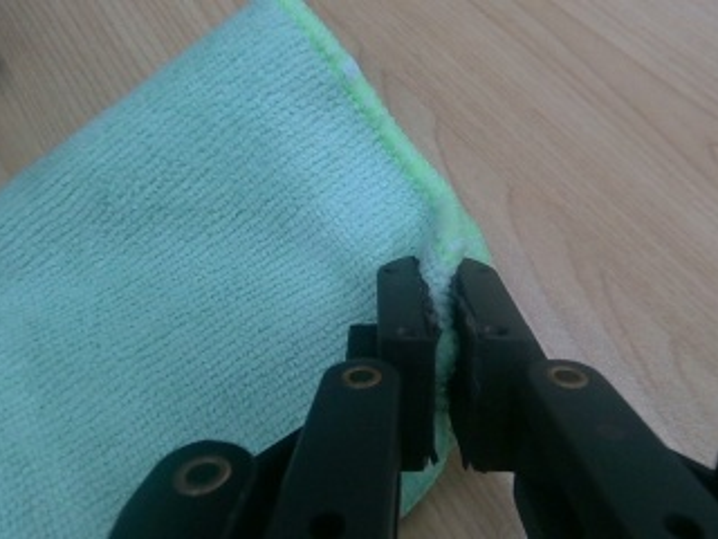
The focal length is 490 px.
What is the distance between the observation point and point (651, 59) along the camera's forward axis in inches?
5.38

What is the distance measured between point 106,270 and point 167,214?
0.017 metres

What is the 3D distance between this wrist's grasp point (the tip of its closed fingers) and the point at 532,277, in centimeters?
2.8

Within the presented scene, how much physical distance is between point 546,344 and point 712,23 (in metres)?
0.115

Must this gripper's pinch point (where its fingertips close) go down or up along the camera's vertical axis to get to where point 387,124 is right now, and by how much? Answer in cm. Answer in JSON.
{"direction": "up", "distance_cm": 3.7}

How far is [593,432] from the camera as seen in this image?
0.056 metres

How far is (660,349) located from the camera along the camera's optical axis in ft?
0.351

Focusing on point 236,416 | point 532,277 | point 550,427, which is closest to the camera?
point 550,427

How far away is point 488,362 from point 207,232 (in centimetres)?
6.2

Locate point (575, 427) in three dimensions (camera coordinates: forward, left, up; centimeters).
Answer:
(5.7, -2.6, -1.9)

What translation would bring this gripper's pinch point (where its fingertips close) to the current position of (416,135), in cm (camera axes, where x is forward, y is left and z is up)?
(2.4, 0.0, 4.4)

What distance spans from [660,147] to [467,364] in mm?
94

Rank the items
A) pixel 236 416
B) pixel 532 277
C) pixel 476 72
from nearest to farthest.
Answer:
pixel 236 416 → pixel 532 277 → pixel 476 72

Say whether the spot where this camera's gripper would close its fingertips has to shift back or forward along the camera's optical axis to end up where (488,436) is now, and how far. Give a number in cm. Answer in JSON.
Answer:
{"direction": "back", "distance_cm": 3.9}

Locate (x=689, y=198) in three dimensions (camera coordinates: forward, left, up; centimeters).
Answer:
(12.0, -8.5, 1.8)

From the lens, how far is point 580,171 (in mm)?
126

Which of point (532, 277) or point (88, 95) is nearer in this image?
point (532, 277)

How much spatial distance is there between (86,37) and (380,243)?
0.135 meters

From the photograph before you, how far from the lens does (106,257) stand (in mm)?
102

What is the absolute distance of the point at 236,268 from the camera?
10.0 centimetres

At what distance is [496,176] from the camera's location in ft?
0.421

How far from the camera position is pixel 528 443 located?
0.227 ft

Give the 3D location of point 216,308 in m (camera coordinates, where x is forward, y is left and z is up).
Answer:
(0.098, 0.028, -0.008)

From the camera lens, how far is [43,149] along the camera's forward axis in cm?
14.8

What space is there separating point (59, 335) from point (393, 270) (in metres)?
0.068

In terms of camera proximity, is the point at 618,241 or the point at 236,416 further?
the point at 618,241
